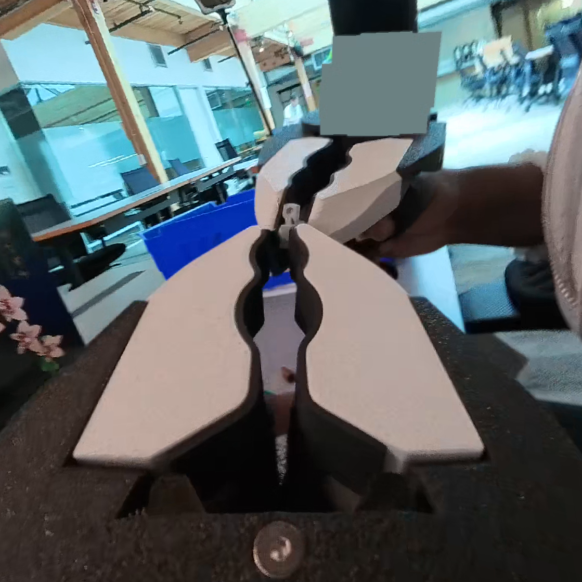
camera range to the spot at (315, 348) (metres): 0.084
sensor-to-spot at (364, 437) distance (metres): 0.068
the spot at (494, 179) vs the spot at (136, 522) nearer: spot at (136, 522)
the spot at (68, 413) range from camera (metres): 0.071
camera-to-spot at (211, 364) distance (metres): 0.080
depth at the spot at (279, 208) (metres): 0.159
